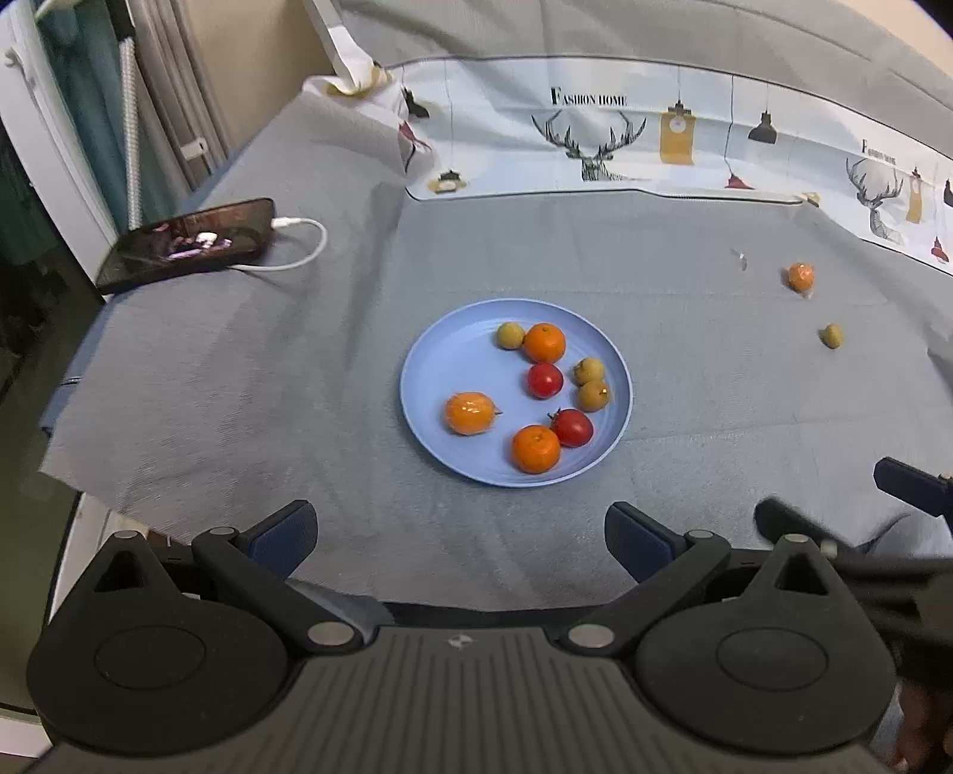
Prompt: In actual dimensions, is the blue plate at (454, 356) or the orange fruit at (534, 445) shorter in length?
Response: the orange fruit

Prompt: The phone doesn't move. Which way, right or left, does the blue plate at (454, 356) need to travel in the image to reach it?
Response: left

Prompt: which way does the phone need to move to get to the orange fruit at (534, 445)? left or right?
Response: right

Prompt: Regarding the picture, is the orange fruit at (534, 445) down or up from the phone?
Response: down

